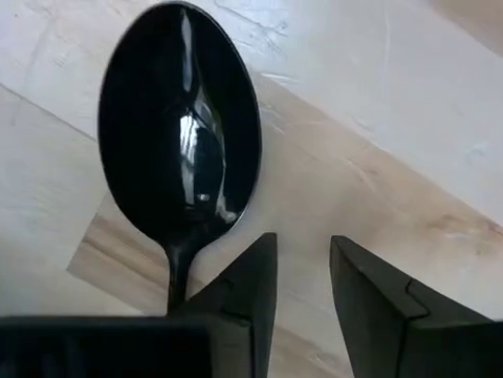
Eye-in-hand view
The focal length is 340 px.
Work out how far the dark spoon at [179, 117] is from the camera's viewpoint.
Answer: Around 9.6 cm.
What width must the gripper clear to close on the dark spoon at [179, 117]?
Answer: It measures about 4.8 cm.
